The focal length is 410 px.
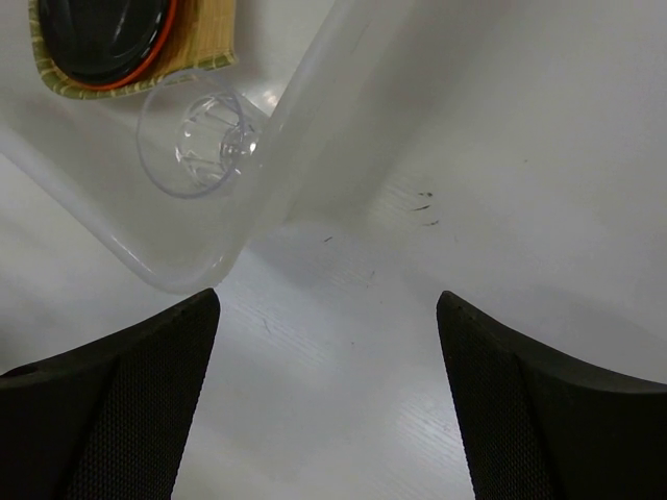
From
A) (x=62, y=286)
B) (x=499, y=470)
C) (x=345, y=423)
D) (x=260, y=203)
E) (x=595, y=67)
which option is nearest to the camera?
(x=499, y=470)

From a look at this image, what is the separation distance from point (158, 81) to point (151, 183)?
9.1 cm

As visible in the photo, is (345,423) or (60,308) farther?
(60,308)

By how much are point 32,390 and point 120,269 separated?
1.269 feet

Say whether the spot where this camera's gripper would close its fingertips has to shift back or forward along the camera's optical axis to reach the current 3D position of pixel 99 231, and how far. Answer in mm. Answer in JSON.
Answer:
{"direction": "forward", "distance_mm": 99}

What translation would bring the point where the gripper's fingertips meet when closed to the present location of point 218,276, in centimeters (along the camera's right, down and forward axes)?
(-6.4, -0.3, 8.0)

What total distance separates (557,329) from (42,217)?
50.5 centimetres

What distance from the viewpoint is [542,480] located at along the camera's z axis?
0.241 ft

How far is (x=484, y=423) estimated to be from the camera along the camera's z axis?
100 millimetres

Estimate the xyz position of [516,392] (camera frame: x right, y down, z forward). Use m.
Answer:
(0.035, 0.029, 0.081)

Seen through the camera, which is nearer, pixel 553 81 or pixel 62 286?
pixel 553 81

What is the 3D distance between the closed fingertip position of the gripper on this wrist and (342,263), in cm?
18.7

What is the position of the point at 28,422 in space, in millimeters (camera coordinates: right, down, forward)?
(-47, 26, 61)

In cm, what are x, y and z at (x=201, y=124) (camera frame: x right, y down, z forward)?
(-12.5, -10.9, 36.1)

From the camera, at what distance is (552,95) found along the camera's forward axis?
0.28 meters

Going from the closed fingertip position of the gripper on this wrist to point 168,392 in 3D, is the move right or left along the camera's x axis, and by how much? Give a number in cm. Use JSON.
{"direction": "left", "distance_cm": 4.0}

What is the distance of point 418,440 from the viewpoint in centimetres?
32.7

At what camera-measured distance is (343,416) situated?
34.6 cm

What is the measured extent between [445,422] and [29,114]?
0.41 meters

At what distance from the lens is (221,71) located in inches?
13.81

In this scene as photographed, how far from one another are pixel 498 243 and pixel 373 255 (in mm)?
95

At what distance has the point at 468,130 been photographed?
299 mm

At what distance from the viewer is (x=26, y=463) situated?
63mm

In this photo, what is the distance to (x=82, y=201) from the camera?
247mm

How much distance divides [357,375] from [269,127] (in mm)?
217

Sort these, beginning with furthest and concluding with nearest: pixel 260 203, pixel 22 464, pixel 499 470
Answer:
pixel 260 203 > pixel 499 470 > pixel 22 464

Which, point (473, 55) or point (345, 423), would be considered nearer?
point (473, 55)
